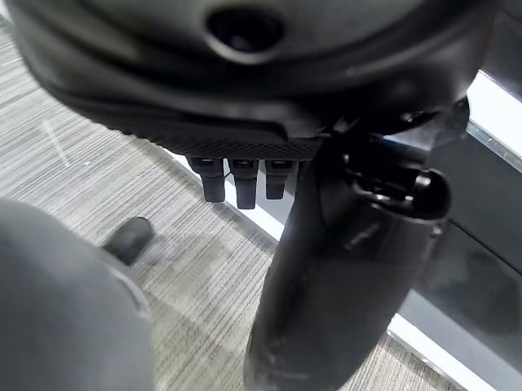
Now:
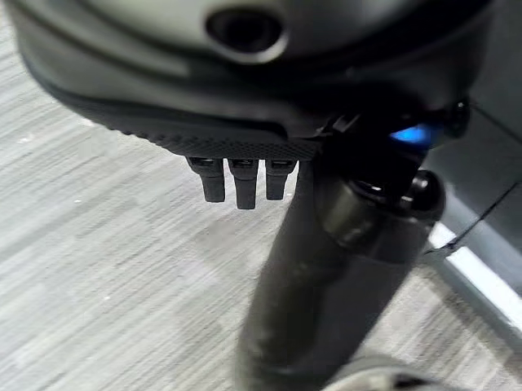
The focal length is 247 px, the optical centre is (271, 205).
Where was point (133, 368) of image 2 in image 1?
out of view
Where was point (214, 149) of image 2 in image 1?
on the gripper
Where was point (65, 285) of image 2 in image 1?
out of view
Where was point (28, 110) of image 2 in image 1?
out of view
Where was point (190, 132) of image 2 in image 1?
on the gripper
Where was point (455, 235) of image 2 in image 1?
hidden
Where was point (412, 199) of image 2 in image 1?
on the gripper
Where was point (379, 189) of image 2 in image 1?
on the gripper
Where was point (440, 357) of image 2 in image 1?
[246, 277]
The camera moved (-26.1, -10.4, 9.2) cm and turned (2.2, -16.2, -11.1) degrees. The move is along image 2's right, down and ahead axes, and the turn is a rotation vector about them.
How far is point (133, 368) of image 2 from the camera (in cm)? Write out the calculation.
Same point in image 1: out of view, so can't triangulate
Estimated depth: about 49.7 cm
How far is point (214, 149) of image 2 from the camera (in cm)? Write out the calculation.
Same point in image 1: it moves with the camera, so can't triangulate
Estimated depth: about 7.5 cm
